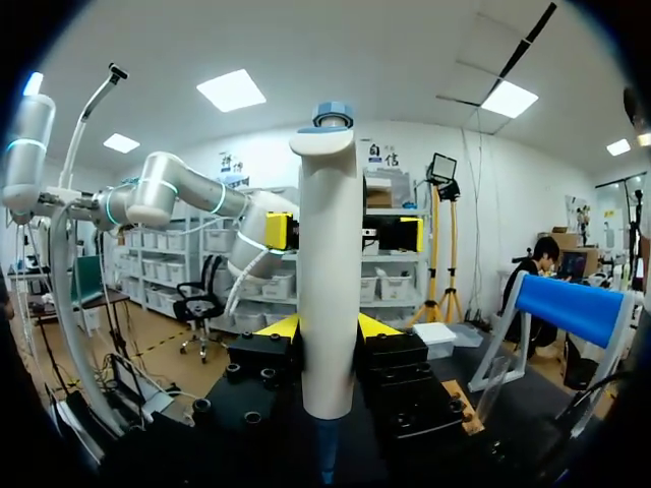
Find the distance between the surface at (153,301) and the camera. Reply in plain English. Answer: Somewhere near 2.19 m.
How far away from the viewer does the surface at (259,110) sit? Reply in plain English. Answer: It's roughly 2.17 m from the lens.
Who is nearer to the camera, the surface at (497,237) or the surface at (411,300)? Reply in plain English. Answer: Should be the surface at (411,300).
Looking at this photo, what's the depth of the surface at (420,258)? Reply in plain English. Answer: About 1.82 m.
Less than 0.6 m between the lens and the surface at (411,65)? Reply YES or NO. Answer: NO
